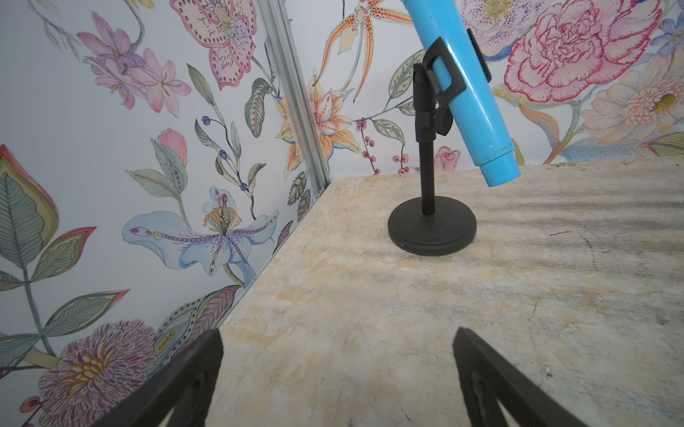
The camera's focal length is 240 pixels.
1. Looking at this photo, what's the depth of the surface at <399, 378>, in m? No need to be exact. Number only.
0.19
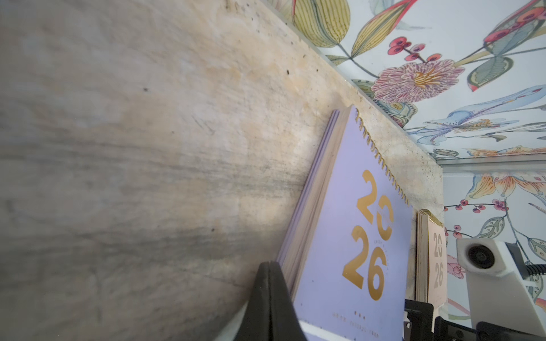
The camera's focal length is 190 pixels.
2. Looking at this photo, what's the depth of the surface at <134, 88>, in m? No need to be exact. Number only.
0.07
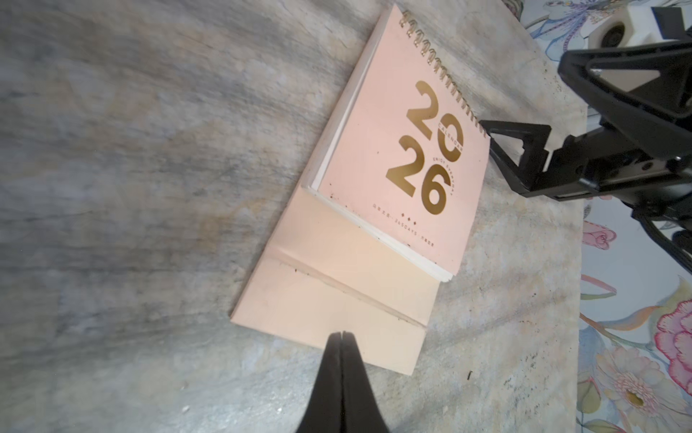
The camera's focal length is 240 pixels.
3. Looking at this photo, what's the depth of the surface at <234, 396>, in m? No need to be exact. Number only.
0.12
